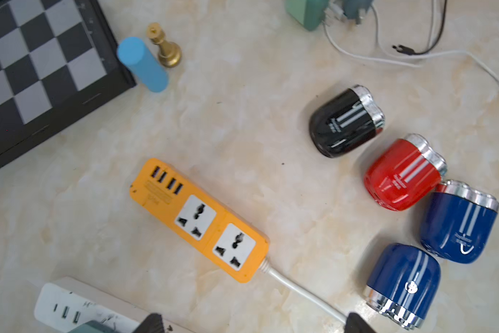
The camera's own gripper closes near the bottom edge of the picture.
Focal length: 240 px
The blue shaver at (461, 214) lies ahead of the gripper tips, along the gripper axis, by 0.131 m.
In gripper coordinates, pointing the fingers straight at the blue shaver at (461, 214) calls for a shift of 0.194 m right and 0.033 m down.
